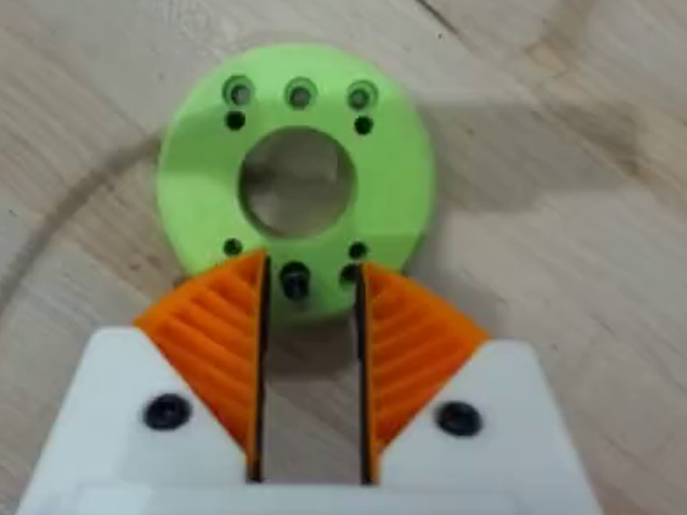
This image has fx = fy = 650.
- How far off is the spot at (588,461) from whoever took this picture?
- 24.7cm.
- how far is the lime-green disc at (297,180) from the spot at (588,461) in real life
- 14.9cm.
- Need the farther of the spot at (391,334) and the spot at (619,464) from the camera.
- The spot at (619,464).
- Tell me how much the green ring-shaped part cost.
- The photo doesn't show what the green part cost, so I can't tell.
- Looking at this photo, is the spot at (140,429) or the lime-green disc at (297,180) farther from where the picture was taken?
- The lime-green disc at (297,180).
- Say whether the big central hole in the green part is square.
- No, the big central hole is round.
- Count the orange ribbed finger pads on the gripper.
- There are two orange ribbed finger pads.
